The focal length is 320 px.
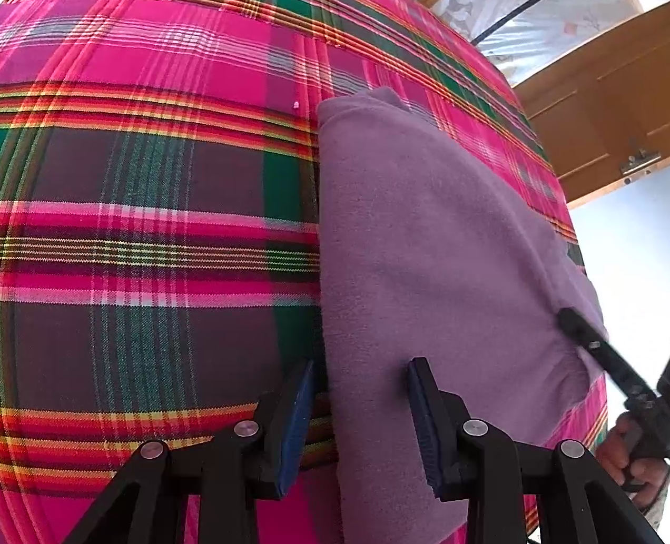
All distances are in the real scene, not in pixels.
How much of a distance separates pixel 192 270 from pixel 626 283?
1449 millimetres

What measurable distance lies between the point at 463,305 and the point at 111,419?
0.157 metres

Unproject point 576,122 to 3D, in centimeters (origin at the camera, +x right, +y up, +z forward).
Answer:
(104.2, 67.6, 102.5)

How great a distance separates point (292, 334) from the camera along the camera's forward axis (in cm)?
13.1

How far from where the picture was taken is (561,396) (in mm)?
184

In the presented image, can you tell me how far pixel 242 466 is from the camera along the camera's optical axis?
0.065m

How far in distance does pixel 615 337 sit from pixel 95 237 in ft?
4.896

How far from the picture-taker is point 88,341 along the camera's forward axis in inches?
3.46

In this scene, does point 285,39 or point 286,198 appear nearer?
point 286,198

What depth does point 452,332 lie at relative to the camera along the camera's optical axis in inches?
5.53

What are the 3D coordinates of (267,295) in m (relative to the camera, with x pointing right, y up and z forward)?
(-0.028, -0.009, 0.131)

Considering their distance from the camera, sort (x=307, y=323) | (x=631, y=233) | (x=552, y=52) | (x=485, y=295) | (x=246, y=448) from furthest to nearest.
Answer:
(x=552, y=52)
(x=631, y=233)
(x=485, y=295)
(x=307, y=323)
(x=246, y=448)

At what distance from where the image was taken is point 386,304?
125 mm

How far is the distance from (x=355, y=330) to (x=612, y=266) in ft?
4.648

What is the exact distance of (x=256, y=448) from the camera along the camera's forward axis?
0.074 metres

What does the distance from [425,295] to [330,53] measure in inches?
7.89

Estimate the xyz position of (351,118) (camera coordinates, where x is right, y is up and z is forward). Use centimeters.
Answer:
(0.7, 7.4, 14.3)

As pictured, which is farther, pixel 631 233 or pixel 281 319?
pixel 631 233

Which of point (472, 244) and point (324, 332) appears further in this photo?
point (472, 244)

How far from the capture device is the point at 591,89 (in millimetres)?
978

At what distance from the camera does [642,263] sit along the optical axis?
85.4 cm

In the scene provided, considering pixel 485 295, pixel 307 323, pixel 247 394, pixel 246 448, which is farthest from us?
pixel 485 295

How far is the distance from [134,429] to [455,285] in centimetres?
14.8
